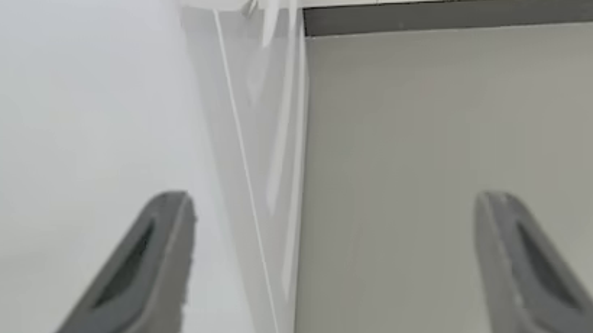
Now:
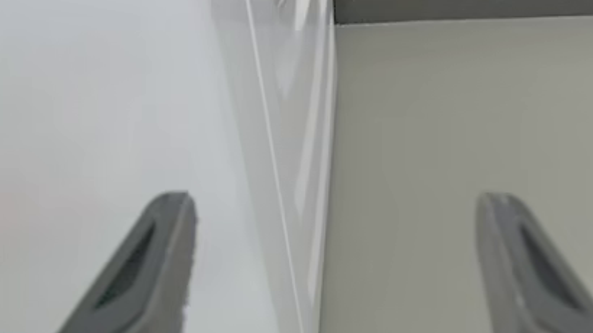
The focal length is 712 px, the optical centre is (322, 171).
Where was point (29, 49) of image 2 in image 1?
[15, 60]
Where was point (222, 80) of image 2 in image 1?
[193, 85]
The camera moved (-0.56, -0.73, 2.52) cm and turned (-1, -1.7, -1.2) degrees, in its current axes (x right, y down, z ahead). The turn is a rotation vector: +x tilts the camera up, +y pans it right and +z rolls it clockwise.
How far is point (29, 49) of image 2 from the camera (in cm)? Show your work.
In image 1: (15, 60)
Lens distortion: small
Corrected for the turn = (15, 60) rotated by (1, 1.7, 1.2) degrees = (41, 43)
Shift in x = 41 − 29 = 12 px
Pixels from centre = 41 − 322 = -281 px
Depth = (focal length × move right − pixels from centre × move ahead) / shift = (712 × (-0.56) − (-281) × 2.52) / 12 = (-398.72 − (-708.12)) / 12 = 309.4 / 12 = 25.8 cm
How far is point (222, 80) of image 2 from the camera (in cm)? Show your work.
In image 1: (193, 85)
Lens distortion: small
Corrected for the turn = (193, 85) rotated by (1, 1.7, 1.2) degrees = (216, 70)
Shift in y = 70 − 80 = -10 px
Pixels from centre = 70 − 171 = -101 px
Depth = (focal length × move down − pixels from centre × move ahead) / shift = (712 × (-0.73) − (-101) × 2.52) / (-10) = (-519.76 − (-254.52)) / (-10) = -265.24 / (-10) = 26.5 cm
